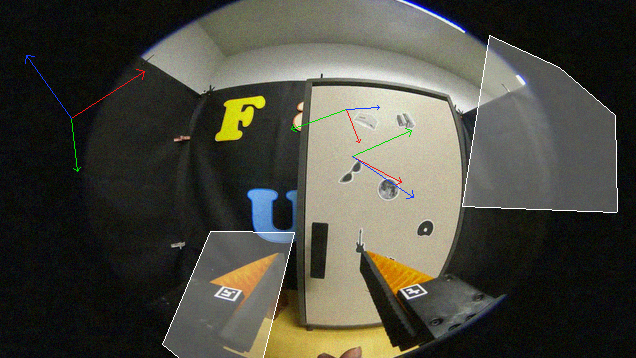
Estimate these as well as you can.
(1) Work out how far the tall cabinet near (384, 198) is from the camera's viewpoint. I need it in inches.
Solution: 12.1 in
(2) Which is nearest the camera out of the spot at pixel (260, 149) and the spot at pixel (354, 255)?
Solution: the spot at pixel (354, 255)
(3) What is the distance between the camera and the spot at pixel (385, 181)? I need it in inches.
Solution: 12.1 in
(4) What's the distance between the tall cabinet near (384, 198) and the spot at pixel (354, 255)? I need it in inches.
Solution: 6.1 in
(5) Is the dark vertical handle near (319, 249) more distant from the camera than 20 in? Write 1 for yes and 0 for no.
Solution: 0
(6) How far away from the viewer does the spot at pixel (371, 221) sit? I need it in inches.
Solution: 12.2 in
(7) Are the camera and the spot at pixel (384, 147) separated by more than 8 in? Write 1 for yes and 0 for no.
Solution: 1
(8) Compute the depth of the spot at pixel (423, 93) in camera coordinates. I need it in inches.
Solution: 11.7 in
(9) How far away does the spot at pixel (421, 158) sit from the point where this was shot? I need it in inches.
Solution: 11.7 in
